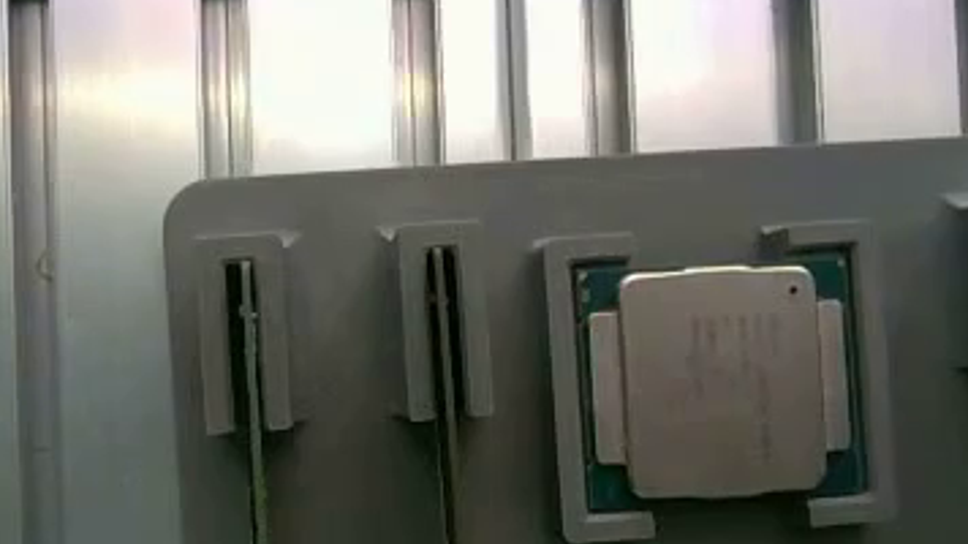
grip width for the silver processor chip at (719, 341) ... 4 cm
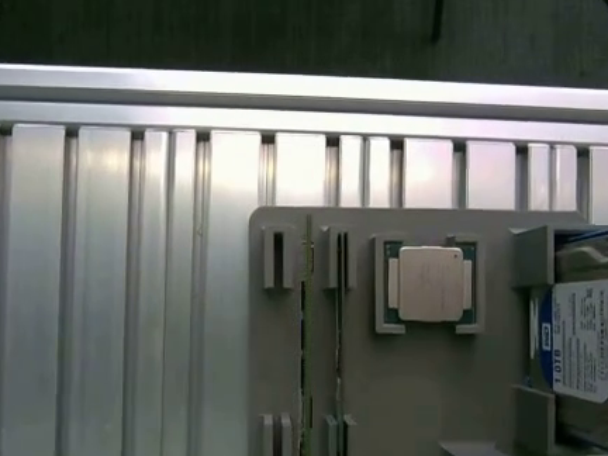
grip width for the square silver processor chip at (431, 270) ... 4 cm
